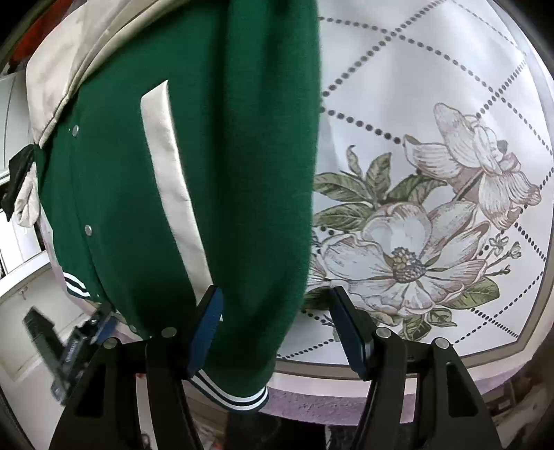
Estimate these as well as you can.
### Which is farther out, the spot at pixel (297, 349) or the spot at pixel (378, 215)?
the spot at pixel (297, 349)

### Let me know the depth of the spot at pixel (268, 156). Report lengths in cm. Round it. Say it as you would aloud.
seven centimetres

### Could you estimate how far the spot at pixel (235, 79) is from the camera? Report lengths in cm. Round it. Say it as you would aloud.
six centimetres

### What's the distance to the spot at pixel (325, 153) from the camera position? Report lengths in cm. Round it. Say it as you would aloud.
eight centimetres

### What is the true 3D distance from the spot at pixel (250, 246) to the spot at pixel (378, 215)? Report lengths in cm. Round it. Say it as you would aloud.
six centimetres

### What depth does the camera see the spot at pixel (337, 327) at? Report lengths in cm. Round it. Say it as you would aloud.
ten centimetres

